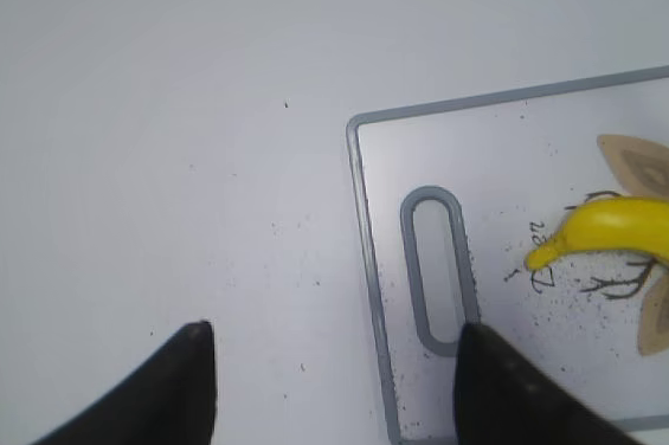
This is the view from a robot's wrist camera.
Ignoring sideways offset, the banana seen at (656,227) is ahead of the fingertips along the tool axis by 0.209 metres.
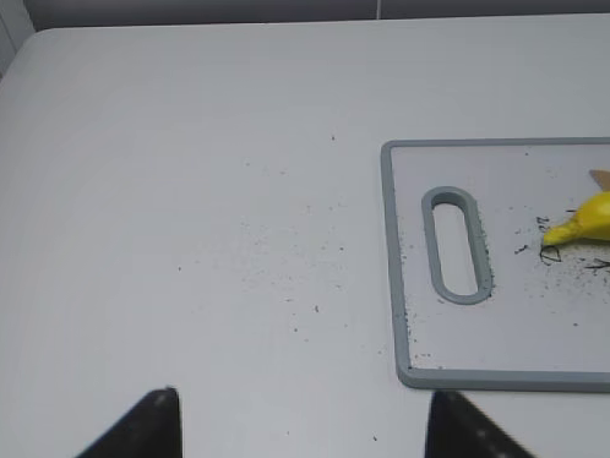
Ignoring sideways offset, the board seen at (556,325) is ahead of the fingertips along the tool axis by 0.247 metres.
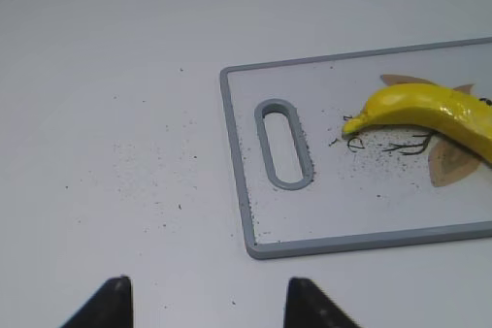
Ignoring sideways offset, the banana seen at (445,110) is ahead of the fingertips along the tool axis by 0.300 metres.
